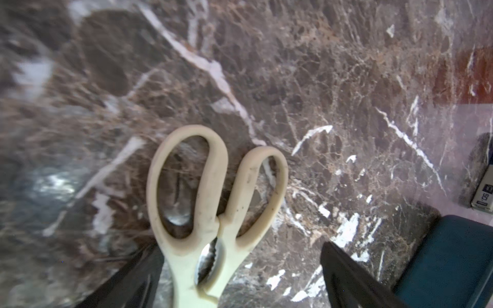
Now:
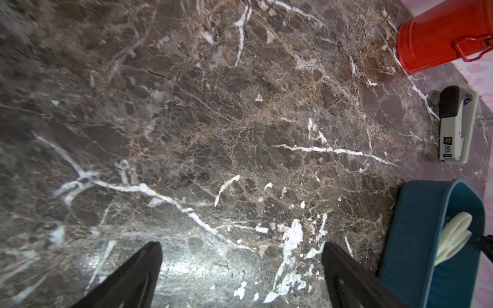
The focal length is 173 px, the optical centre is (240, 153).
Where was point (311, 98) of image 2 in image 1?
[428, 71]
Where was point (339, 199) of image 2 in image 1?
[396, 208]
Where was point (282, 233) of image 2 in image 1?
[339, 225]
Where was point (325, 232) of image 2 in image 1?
[372, 239]
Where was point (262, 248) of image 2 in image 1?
[315, 234]
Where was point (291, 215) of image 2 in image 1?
[355, 207]
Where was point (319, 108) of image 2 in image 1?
[429, 90]
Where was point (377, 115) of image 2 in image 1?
[459, 130]
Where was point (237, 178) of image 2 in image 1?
[328, 129]
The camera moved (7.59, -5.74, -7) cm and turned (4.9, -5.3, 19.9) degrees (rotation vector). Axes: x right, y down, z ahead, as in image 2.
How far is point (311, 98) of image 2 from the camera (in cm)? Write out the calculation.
Match in image 1: (428, 71)
Lens distortion: small
With the camera's turn undone = (428, 71) rotated by (-4.9, 5.3, -19.9) degrees = (414, 18)
Disparity in x = 414 - 311 = 103 px
Pixels from centre = 414 - 240 = 174 px
Depth = (focal length × move right - pixels from centre × move ahead) / disparity = (173 × 7.59 - 174 × (-7)) / 103 = (1313.07 - (-1218)) / 103 = 2531.07 / 103 = 24.6 cm
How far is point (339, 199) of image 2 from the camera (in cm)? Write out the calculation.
Match in image 1: (396, 208)
Lens distortion: small
With the camera's turn undone = (396, 208) rotated by (-4.9, 5.3, -19.9) degrees = (445, 164)
Disparity in x = 445 - 339 = 106 px
Pixels from centre = 445 - 240 = 205 px
Depth = (focal length × move right - pixels from centre × move ahead) / disparity = (173 × 7.59 - 205 × (-7)) / 106 = (1313.07 - (-1435)) / 106 = 2748.07 / 106 = 25.9 cm
